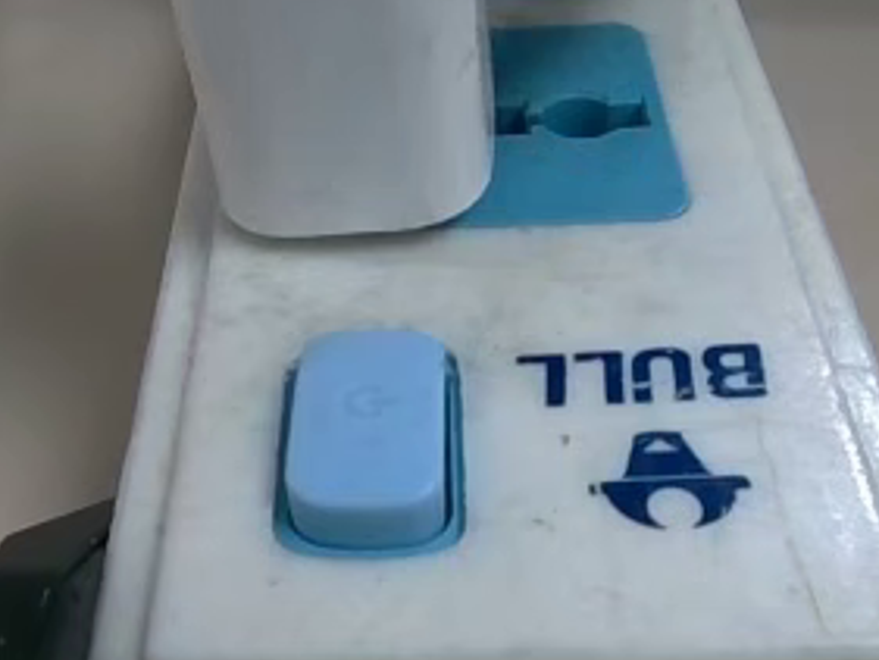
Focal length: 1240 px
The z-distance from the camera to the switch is 3.5 in.
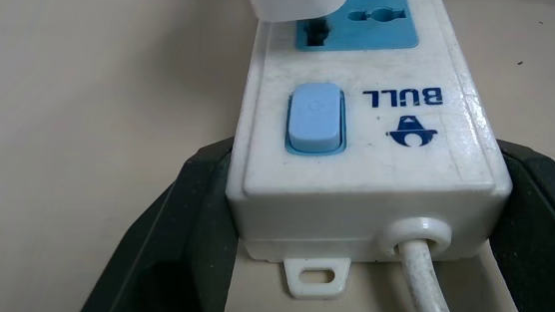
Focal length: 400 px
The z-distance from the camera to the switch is 3.4 in.
